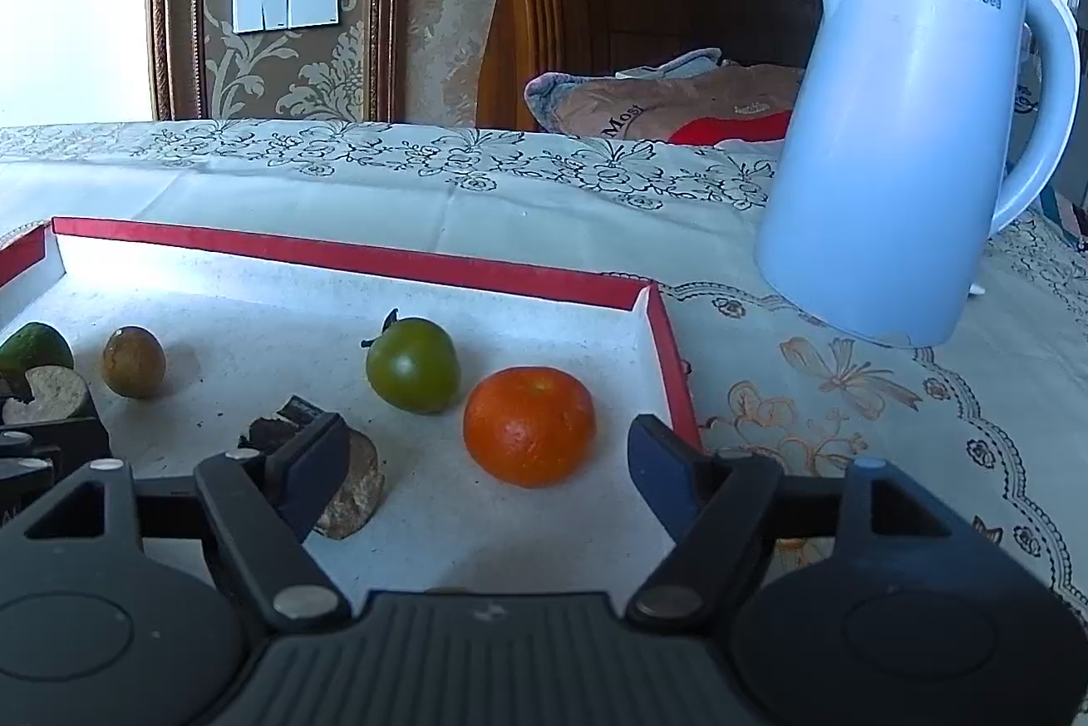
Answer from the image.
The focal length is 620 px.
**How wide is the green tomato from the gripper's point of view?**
3.5 centimetres.

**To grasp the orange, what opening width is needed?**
4.3 centimetres.

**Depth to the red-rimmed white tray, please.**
27.2 centimetres.

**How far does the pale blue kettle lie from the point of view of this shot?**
25.9 centimetres.

